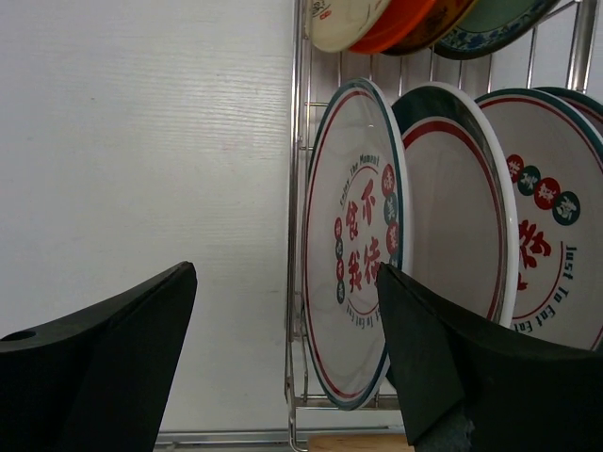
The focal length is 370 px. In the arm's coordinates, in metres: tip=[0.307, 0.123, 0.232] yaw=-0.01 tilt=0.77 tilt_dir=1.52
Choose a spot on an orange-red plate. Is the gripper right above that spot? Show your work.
Orange-red plate: at (402, 14)
Spot straight below the gripper: (287, 221)
Gap right in the image ≈ 0.071 m
Gap up in the image ≈ 0.140 m
Image right, in the arm's axes = (cos(yaw), sin(yaw)) = (cos(-0.01), sin(-0.01)) = (1.000, -0.010)
Image up, in the arm's axes = (-sin(yaw), cos(yaw)) = (0.010, 1.000)
Move = gap right × image right + gap up × image up = 0.071 × (1.000, -0.010) + 0.140 × (0.010, 1.000) = (0.072, 0.139) m
Target = tip + move = (0.307, 0.123) + (0.072, 0.139) = (0.379, 0.262) m
Distance to move = √(0.072² + 0.139²) = 0.157 m
Lined up (within 0.02 m)? 0.157 ≥ 0.02, so no
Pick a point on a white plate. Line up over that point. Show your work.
White plate: at (551, 146)
Spot straight below the gripper: (287, 221)
Gap right in the image ≈ 0.141 m
Gap up in the image ≈ 0.056 m
Image right, in the arm's axes = (cos(yaw), sin(yaw)) = (cos(-0.01), sin(-0.01)) = (1.000, -0.010)
Image up, in the arm's axes = (-sin(yaw), cos(yaw)) = (0.010, 1.000)
Move = gap right × image right + gap up × image up = 0.141 × (1.000, -0.010) + 0.056 × (0.010, 1.000) = (0.142, 0.055) m
Target = tip + move = (0.307, 0.123) + (0.142, 0.055) = (0.449, 0.178) m
Distance to move = √(0.142² + 0.055²) = 0.152 m
Lined up already (within 0.02 m)? 0.152 ≥ 0.02, so no
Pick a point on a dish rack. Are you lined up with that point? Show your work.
Dish rack: at (318, 72)
Spot straight below the gripper: (287, 221)
Gap right in the image ≈ 0.029 m
Gap up in the image ≈ 0.139 m
Image right, in the arm's axes = (cos(yaw), sin(yaw)) = (cos(-0.01), sin(-0.01)) = (1.000, -0.010)
Image up, in the arm's axes = (-sin(yaw), cos(yaw)) = (0.010, 1.000)
Move = gap right × image right + gap up × image up = 0.029 × (1.000, -0.010) + 0.139 × (0.010, 1.000) = (0.030, 0.139) m
Target = tip + move = (0.307, 0.123) + (0.030, 0.139) = (0.337, 0.262) m
Distance to move = √(0.030² + 0.139²) = 0.142 m
Lined up (within 0.02 m)? 0.142 ≥ 0.02, so no
